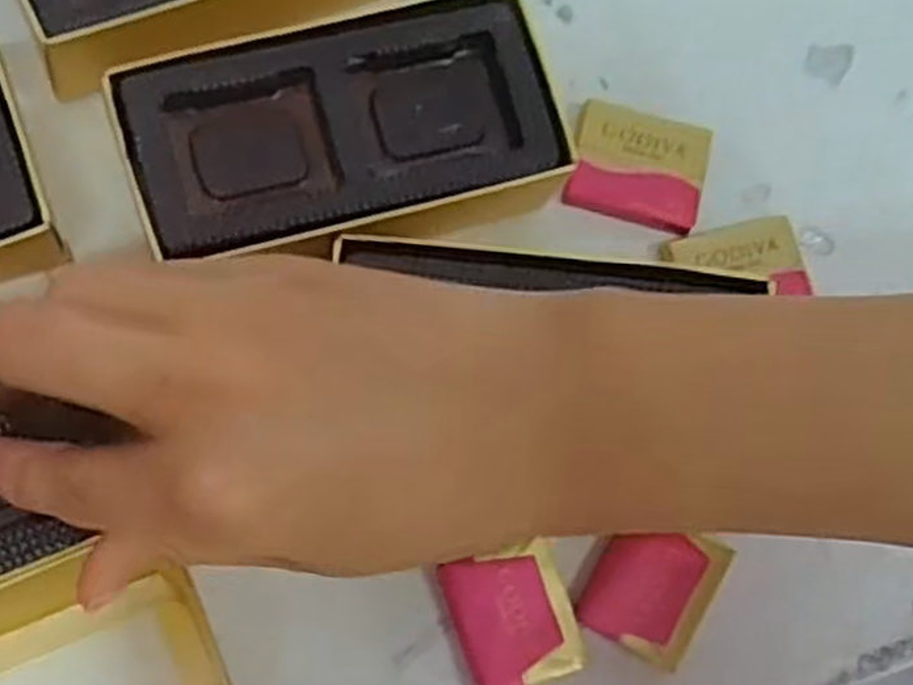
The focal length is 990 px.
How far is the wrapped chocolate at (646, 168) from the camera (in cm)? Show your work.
Edges: (574, 147), (705, 183)
Actual size ≈ 4.0 cm
Size in pixels = √((705 − 574)² + (183 − 147)²) = 136 px
Depth = focal length × actual size / size in pixels = 990 × 4.0 / 136 = 29.1 cm
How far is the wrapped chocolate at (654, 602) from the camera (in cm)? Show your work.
Edges: (722, 542), (654, 666)
Actual size ≈ 3.9 cm
Size in pixels = √((722 − 654)² + (666 − 542)²) = 141 px
Depth = focal length × actual size / size in pixels = 990 × 3.9 / 141 = 27.4 cm
